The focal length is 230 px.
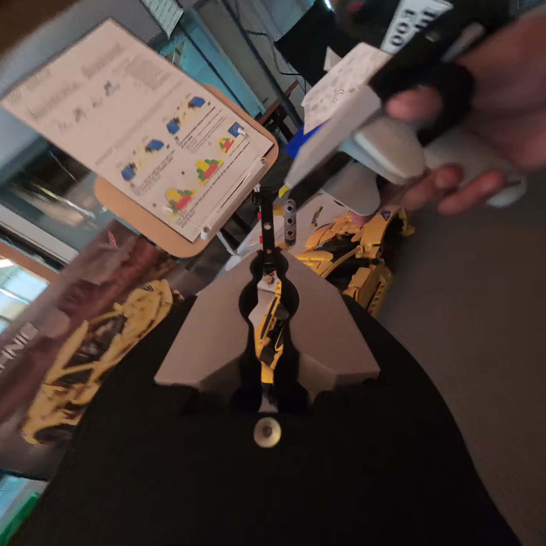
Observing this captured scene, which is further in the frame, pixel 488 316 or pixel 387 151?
pixel 488 316

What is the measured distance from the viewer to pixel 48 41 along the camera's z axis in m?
2.665

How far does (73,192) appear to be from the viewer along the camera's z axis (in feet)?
10.411

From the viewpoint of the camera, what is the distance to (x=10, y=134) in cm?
255.7

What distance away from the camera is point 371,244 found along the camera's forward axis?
0.242 meters

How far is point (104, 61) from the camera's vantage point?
47.0 cm

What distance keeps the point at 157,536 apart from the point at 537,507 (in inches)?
7.18

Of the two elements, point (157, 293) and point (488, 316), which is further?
point (157, 293)

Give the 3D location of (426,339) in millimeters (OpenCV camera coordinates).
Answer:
(129, 56, 192)

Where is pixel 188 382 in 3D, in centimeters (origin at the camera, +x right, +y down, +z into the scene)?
(-2.3, 3.0, 6.4)

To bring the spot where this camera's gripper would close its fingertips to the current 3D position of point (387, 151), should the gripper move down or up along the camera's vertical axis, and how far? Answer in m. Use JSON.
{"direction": "up", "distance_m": 0.053}

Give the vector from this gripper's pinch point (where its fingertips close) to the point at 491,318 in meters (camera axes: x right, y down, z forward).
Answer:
(0.163, 0.049, 0.018)

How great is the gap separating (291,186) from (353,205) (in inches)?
3.11

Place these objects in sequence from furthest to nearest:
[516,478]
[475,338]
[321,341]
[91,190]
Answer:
1. [91,190]
2. [475,338]
3. [516,478]
4. [321,341]

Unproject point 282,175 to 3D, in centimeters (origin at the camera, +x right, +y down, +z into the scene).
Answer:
(14.5, -148.3, 348.8)

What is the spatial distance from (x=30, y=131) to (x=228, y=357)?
4146 mm

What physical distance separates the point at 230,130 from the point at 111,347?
485mm

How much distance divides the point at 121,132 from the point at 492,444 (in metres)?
0.649

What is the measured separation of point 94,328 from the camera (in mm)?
391

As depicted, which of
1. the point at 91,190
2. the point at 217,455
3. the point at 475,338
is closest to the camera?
the point at 217,455

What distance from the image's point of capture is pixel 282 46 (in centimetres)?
110.7

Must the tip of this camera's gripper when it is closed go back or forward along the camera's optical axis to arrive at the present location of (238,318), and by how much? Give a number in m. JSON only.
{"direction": "back", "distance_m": 0.069}

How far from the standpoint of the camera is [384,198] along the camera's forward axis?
192mm

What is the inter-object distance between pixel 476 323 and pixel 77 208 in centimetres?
427.2

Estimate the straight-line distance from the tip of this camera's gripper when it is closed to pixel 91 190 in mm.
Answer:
4251

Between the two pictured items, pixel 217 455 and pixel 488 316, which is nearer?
pixel 217 455

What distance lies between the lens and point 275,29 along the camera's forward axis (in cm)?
393.7
